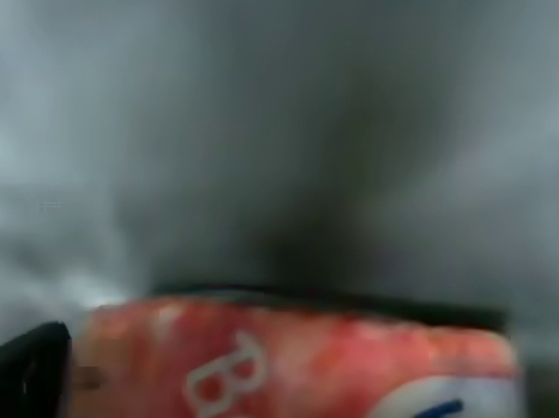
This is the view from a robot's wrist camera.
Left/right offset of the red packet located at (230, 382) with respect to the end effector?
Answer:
Left 16 millimeters.
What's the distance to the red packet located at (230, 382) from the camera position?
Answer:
80 millimeters.
